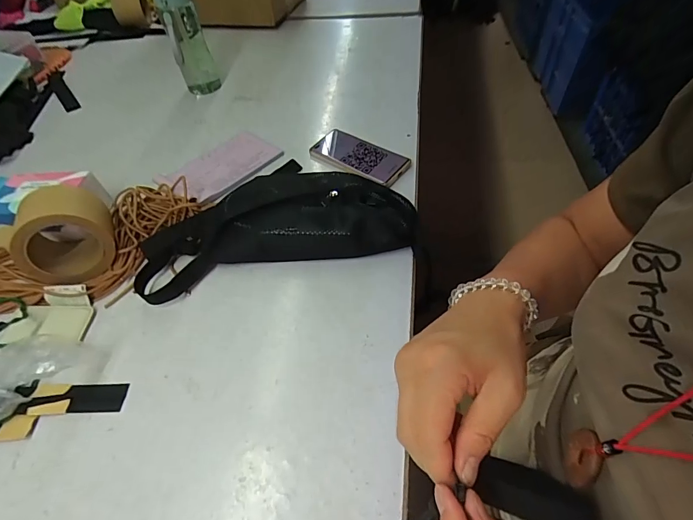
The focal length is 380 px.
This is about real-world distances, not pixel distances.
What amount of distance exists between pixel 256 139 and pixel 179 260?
274 mm

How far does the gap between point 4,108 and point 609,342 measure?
1058 mm

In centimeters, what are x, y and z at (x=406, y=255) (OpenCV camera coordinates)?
(8.1, -0.6, 50.2)

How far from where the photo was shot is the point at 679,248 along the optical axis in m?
0.217

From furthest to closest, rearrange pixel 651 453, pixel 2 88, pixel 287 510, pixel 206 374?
pixel 2 88 → pixel 206 374 → pixel 287 510 → pixel 651 453

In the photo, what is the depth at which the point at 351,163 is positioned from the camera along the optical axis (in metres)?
0.615

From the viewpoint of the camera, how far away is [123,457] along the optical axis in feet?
1.233

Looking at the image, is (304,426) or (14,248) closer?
(304,426)

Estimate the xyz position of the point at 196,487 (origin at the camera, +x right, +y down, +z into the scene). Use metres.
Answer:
(-0.142, 0.215, 0.355)

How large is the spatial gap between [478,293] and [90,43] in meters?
1.225

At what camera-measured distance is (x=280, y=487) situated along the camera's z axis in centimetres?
34.9

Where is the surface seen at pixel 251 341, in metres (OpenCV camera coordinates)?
(-0.113, 0.097, 0.448)

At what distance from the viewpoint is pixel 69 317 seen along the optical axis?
0.472m

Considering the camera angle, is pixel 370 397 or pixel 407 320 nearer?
pixel 370 397

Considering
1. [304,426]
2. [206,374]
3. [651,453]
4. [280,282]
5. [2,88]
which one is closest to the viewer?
[651,453]

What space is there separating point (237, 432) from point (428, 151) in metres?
1.573

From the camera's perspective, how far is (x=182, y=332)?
1.502 feet

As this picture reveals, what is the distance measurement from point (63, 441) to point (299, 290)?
29.1 centimetres

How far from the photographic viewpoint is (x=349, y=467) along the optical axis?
357 mm

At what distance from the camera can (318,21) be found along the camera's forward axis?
1.018 meters

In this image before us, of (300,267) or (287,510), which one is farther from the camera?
(300,267)

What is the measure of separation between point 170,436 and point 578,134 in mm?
1988

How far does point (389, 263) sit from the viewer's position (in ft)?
1.637
